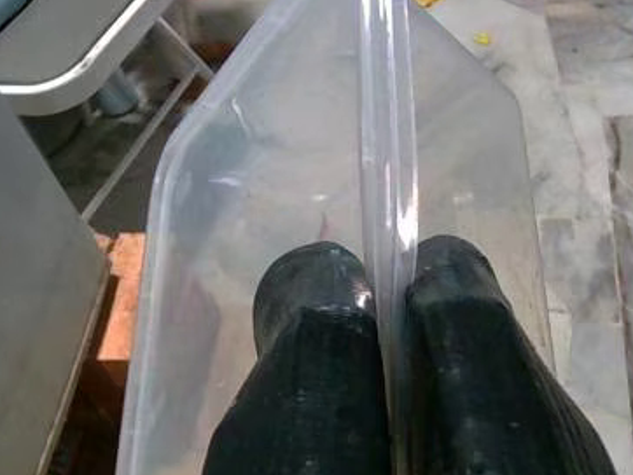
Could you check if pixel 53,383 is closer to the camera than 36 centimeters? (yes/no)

no

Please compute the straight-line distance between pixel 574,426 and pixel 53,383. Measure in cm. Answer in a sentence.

Going straight from pixel 574,426 to pixel 53,383 covers 78.8 centimeters.

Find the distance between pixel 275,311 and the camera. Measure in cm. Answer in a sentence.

The distance from the camera to pixel 275,311 is 8.3 centimeters.

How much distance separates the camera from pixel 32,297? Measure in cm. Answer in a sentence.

Pixel 32,297 appears at a camera distance of 75.0 centimeters.

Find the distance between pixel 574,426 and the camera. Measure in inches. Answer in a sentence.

Seen from the camera, pixel 574,426 lies at a depth of 2.5 inches.

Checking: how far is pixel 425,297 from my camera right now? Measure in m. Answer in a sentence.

Pixel 425,297 sits 0.078 meters from the camera.

